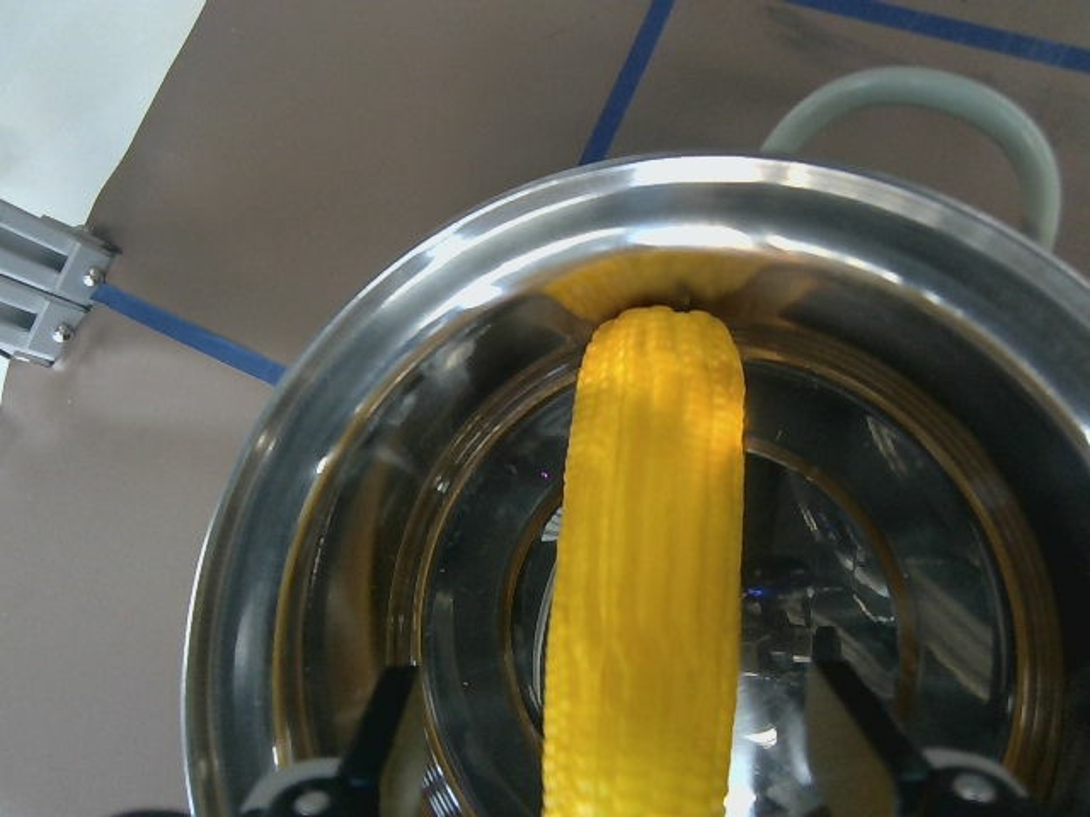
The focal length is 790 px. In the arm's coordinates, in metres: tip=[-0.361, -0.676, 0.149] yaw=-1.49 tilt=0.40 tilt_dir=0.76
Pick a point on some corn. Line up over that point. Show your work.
Corn: pixel (644, 620)
Where the gripper would land: (630, 677)
Error right in the picture ~ 0.004 m
Error up in the picture ~ 0.013 m
Picture right, in the arm's axes = (cos(yaw), sin(yaw)) = (cos(-1.49), sin(-1.49)) = (0.081, -0.997)
Picture up, in the arm's axes = (-sin(yaw), cos(yaw)) = (0.997, 0.081)
Move = error right * picture right + error up * picture up = 0.004 * (0.081, -0.997) + 0.013 * (0.997, 0.081) = (0.013, -0.003) m
Target = tip + move = (-0.361, -0.676) + (0.013, -0.003) = (-0.348, -0.679) m
Distance to move = sqrt(0.013**2 + (-0.003)**2) = 0.013 m
Lined up to begin with (within 0.02 m)? 0.013 < 0.02, so yes
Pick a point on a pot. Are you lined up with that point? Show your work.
Pot: pixel (913, 339)
Where the gripper would land: (630, 677)
Error right in the picture ~ 0.072 m
Error up in the picture ~ 0.080 m
Picture right, in the arm's axes = (cos(yaw), sin(yaw)) = (cos(-1.49), sin(-1.49)) = (0.081, -0.997)
Picture up, in the arm's axes = (-sin(yaw), cos(yaw)) = (0.997, 0.081)
Move = error right * picture right + error up * picture up = 0.072 * (0.081, -0.997) + 0.080 * (0.997, 0.081) = (0.086, -0.065) m
Target = tip + move = (-0.361, -0.676) + (0.086, -0.065) = (-0.275, -0.741) m
Distance to move = sqrt(0.086**2 + (-0.065)**2) = 0.108 m
Lined up (within 0.02 m)? 0.108 >= 0.02, so no
